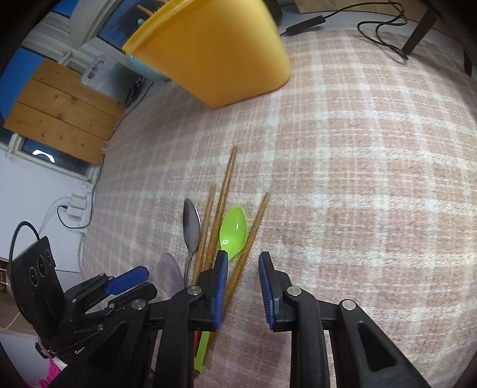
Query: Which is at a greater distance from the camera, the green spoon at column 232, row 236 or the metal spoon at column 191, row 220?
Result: metal spoon
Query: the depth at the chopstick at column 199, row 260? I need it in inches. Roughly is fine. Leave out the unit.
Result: 6
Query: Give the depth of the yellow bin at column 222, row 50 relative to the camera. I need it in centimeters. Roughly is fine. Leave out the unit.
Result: 12
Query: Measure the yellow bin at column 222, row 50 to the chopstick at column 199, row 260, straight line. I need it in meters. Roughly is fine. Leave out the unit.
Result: 0.20
